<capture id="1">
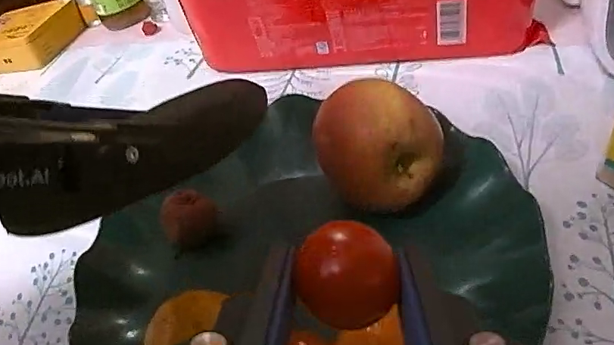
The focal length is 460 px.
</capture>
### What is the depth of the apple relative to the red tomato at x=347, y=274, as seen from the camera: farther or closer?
farther

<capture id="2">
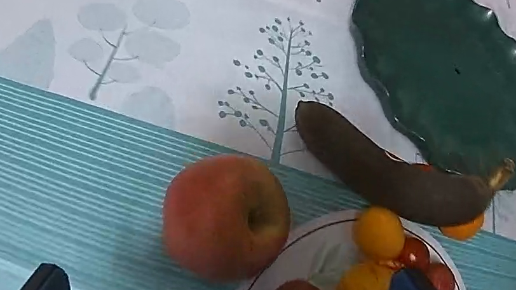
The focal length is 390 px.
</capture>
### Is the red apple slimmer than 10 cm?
yes

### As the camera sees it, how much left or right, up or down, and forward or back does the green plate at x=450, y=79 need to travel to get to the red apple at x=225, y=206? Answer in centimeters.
left: 21.2; down: 9.7; back: 13.6

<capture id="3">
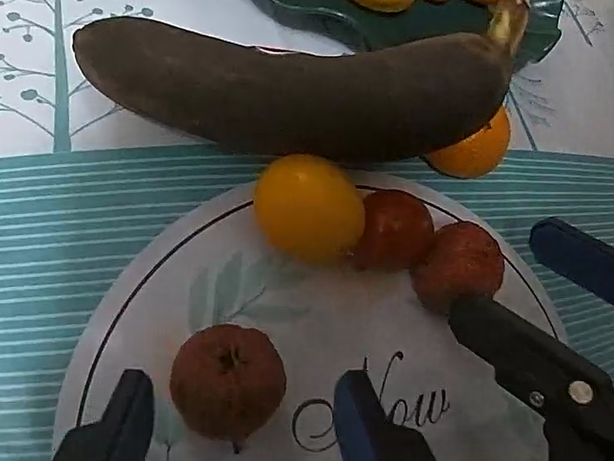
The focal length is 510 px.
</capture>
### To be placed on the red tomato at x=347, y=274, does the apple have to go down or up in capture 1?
down

